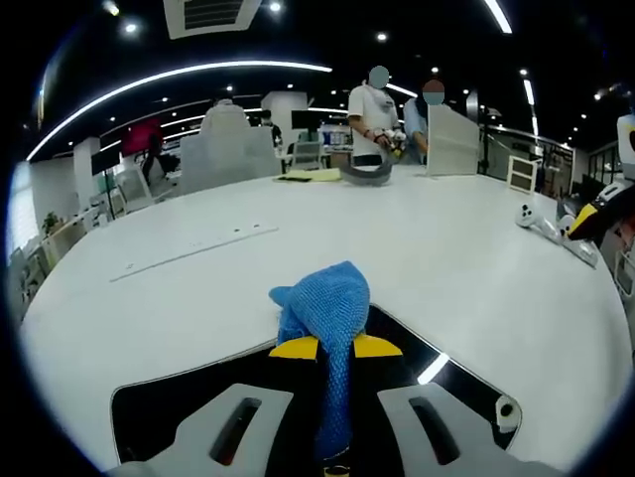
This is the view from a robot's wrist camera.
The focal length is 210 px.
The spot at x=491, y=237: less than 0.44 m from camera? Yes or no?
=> yes
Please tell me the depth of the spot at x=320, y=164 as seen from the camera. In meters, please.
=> 3.188 m
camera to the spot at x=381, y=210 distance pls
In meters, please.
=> 0.385 m
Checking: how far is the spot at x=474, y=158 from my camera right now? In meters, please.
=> 1.078 m
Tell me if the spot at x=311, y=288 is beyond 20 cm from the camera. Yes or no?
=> no
